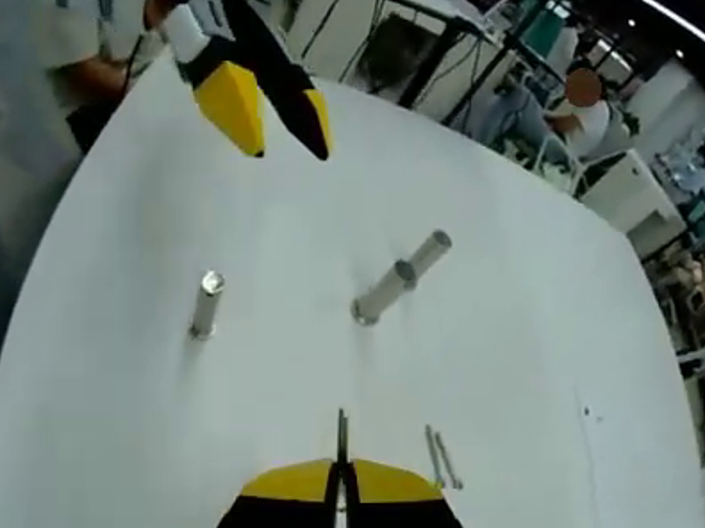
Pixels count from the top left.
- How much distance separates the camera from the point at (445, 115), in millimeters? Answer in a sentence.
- Looking through the camera, the point at (445, 115) is about 1998 mm away.
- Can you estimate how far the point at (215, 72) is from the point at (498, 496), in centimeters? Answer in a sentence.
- The actual distance between the point at (498, 496) and the point at (215, 72) is close to 36.9 cm.
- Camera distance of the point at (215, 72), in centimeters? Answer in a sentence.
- The distance from the camera to the point at (215, 72) is 15.5 cm.
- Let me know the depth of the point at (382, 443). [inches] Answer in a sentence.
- The distance between the lens and the point at (382, 443) is 10.1 in.
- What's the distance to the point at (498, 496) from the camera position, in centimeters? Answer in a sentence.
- The point at (498, 496) lies at roughly 26.8 cm from the camera.
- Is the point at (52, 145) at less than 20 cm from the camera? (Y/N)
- N
